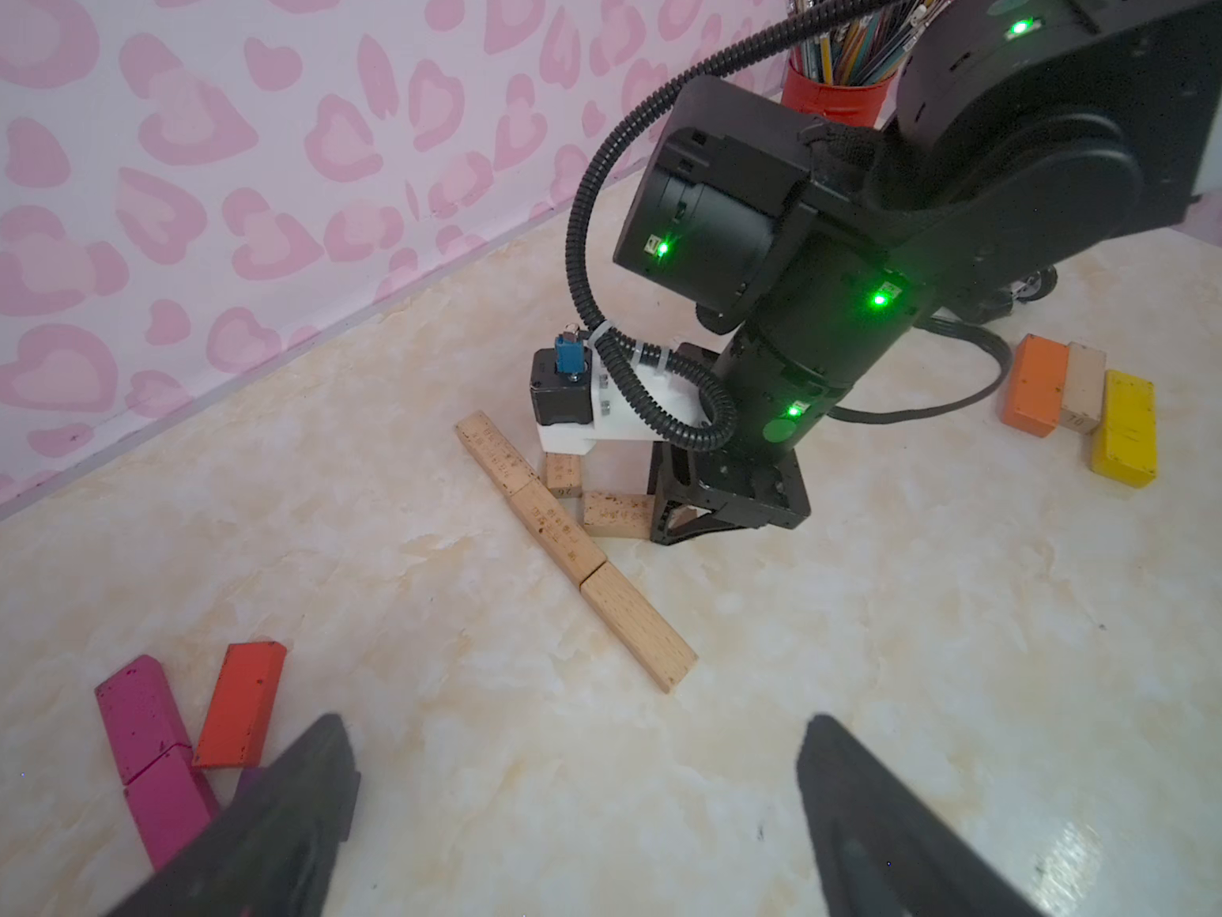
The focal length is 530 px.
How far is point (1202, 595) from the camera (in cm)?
31.9
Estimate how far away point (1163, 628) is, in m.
0.31
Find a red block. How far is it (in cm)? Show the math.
Position in the image: (241, 704)
Edges: (212, 699), (271, 713)
Apparent size = sqrt((271 - 212)^2 + (713 - 699)^2) = 61 px
True size ≈ 3.4 cm
Depth = focal length * true size / apparent size = 530 * 3.4 / 61 = 29.5 cm
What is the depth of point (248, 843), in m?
0.07
